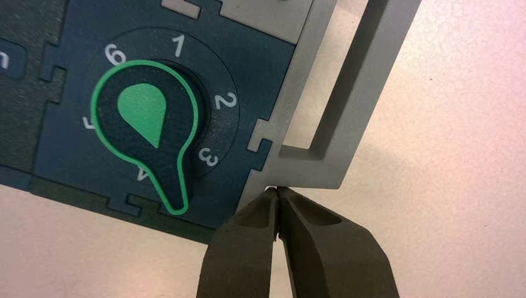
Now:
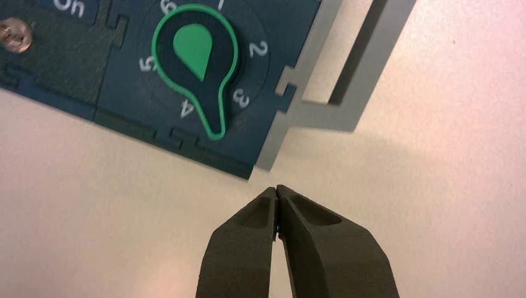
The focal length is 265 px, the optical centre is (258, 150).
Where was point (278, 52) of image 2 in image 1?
[250, 103]
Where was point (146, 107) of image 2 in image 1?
[94, 171]
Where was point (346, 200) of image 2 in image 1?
hidden
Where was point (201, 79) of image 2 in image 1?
[155, 147]
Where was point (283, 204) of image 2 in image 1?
on the gripper
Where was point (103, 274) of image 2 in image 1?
out of view
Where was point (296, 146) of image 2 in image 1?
hidden
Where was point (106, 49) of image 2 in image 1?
[41, 106]
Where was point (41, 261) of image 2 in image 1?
out of view
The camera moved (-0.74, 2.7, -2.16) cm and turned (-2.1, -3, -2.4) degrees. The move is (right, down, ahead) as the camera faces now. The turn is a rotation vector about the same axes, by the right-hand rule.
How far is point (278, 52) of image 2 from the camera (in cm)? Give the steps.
In image 1: (250, 103)
Lens distortion: small
Without the rotation = (250, 103) rotated by (2.1, 3, 2.4) degrees = (266, 93)
Shift in y = 93 - 52 = 41 px
Pixels from centre = 93 - 150 = -57 px
Depth = (focal length × move down - pixels from centre × move ahead) / shift = (265 × 2.7 - (-57) × (-2.16)) / 41 = (715.5 - 123.12) / 41 = 592.38 / 41 = 14.4 cm
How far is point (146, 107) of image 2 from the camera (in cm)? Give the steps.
In image 1: (94, 171)
Lens distortion: small
Without the rotation = (94, 171) rotated by (2.1, 3, 2.4) degrees = (112, 154)
Shift in y = 154 - 107 = 47 px
Pixels from centre = 154 - 150 = 4 px
Depth = (focal length × move down - pixels from centre × move ahead) / shift = (265 × 2.7 - 4 × (-2.16)) / 47 = (715.5 - (-8.64)) / 47 = 724.14 / 47 = 15.4 cm
